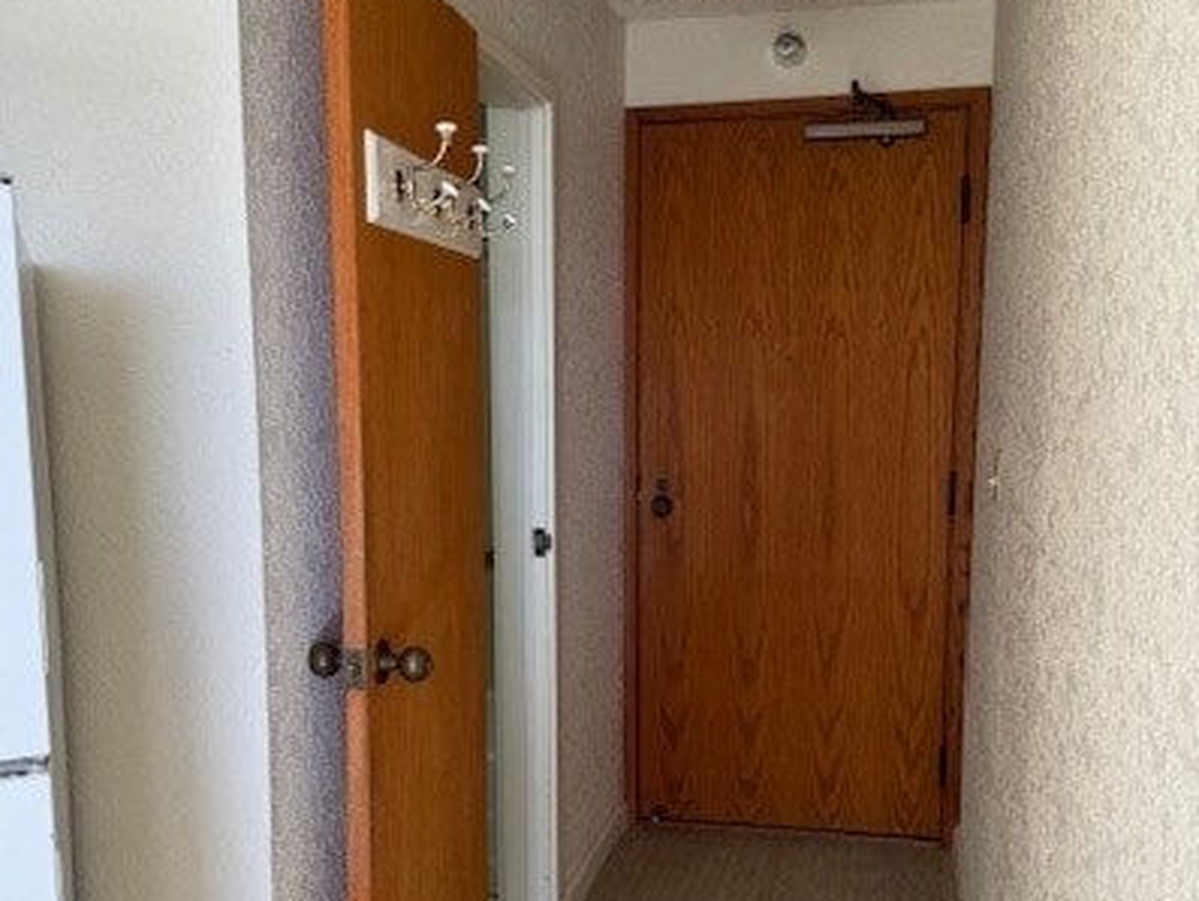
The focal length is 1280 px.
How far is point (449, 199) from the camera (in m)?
1.94
